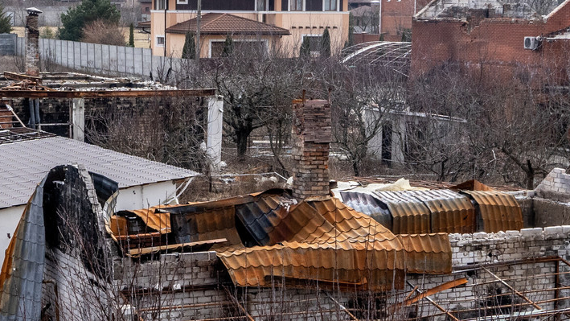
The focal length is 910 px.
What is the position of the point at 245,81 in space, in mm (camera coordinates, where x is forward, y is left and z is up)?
(27740, 1197, 2380)

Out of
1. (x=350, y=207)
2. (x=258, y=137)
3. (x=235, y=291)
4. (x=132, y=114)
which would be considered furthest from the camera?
(x=258, y=137)

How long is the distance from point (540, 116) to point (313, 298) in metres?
16.0

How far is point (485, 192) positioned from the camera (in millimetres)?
14459

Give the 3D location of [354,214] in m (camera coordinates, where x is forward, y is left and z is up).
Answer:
(12.07, -0.91, -0.71)

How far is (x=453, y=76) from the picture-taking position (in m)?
30.3

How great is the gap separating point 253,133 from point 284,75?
19.8 ft

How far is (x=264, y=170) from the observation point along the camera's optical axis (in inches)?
1032

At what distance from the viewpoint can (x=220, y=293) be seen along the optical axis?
1108 centimetres

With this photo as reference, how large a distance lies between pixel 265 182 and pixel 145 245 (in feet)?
32.2

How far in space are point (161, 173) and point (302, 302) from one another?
21.4ft

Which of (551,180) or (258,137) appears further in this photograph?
(258,137)

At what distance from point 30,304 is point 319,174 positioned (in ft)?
13.8

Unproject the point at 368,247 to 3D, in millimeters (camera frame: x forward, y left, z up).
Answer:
(11130, -1015, -1056)

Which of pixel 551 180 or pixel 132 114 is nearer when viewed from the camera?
pixel 551 180

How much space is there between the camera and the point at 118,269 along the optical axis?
10.7 m

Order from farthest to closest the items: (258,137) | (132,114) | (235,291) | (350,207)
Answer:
(258,137) > (132,114) > (350,207) > (235,291)

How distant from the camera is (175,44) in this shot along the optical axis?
5004 centimetres

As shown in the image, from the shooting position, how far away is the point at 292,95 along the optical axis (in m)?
27.4

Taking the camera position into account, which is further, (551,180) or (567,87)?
(567,87)

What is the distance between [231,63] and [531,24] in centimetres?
1051

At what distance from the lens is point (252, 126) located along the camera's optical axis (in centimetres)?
2795

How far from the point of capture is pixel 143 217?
41.4ft
